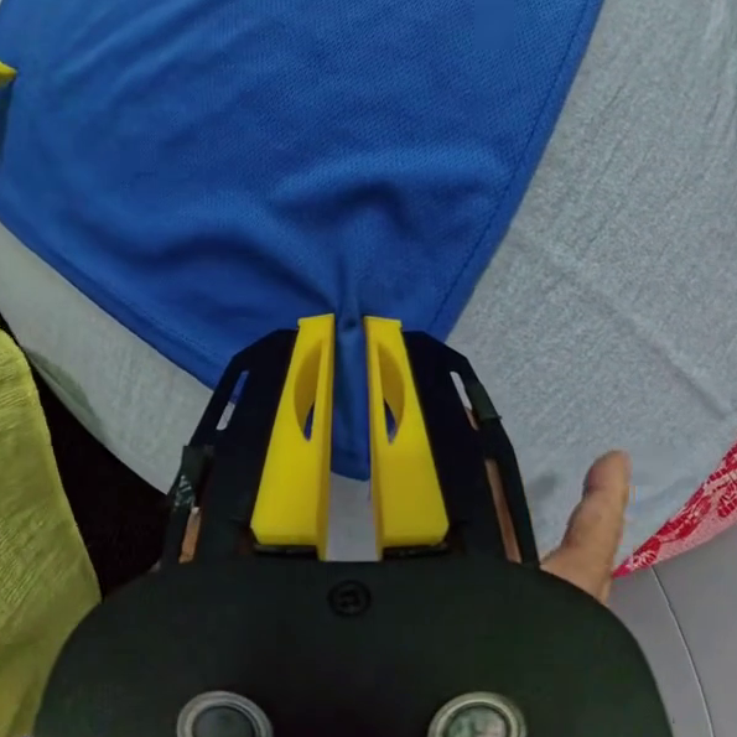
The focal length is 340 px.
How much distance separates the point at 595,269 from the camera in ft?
0.500

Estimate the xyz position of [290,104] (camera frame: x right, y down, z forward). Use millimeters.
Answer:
(-40, -136, 142)

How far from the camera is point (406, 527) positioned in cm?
6.4

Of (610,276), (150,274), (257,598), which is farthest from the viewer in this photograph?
(150,274)

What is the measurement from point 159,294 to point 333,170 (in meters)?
0.136

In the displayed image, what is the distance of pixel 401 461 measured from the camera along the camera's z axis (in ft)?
0.246

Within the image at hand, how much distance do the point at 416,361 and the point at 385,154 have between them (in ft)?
0.364

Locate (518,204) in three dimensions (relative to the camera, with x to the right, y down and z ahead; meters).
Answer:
(0.073, -0.077, 0.146)

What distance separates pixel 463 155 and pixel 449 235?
0.040 metres

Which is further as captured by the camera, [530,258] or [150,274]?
[150,274]

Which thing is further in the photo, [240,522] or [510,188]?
[510,188]

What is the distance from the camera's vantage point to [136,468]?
26.4 centimetres

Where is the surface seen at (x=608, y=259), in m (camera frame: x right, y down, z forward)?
(0.127, -0.054, 0.149)

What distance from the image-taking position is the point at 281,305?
18.4 cm

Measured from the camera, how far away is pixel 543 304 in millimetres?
164

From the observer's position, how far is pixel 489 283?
0.540 feet

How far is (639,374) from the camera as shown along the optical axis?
168 mm

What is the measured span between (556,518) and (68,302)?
0.410m

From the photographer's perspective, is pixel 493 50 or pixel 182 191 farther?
pixel 182 191

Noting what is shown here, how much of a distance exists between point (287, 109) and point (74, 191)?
7.08 inches

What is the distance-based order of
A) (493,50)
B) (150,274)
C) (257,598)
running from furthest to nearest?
(150,274)
(493,50)
(257,598)

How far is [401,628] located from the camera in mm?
44

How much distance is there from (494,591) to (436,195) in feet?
0.510
